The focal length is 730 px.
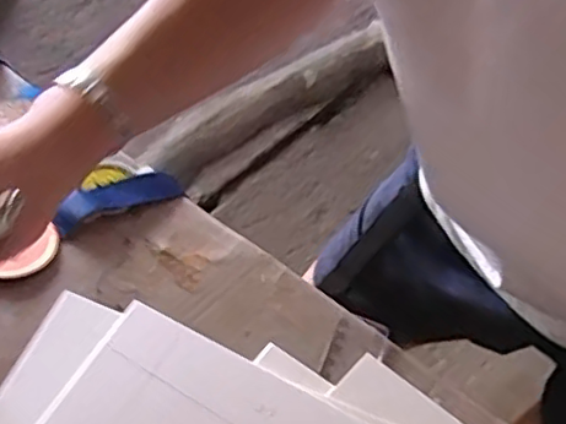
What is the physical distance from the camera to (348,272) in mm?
648

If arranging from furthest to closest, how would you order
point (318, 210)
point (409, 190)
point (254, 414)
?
point (318, 210) → point (409, 190) → point (254, 414)

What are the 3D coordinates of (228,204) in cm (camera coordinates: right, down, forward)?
(-11.9, -1.6, 155.8)

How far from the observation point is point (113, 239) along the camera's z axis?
47.2 centimetres

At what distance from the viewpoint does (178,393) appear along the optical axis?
402 millimetres

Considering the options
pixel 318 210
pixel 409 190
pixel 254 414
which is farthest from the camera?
pixel 318 210

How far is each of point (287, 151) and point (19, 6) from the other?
2.788 feet

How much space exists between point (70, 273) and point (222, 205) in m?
1.114

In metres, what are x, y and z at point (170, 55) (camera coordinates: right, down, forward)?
(-0.062, -0.085, 0.395)

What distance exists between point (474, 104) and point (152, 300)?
214mm

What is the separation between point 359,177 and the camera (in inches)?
66.19

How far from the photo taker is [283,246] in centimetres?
153.3

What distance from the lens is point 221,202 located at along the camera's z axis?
1.554m

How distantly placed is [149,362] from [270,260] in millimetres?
110

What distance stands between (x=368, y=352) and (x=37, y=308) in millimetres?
198

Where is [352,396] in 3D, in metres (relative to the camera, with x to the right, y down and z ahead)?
(0.037, 0.104, 0.423)

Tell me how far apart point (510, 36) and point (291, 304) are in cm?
21.9

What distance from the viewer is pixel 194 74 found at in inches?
16.06

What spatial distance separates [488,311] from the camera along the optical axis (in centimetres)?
58.0

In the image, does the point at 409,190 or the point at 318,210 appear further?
the point at 318,210

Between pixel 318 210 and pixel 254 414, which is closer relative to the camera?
pixel 254 414

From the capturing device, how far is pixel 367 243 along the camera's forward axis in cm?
63.3
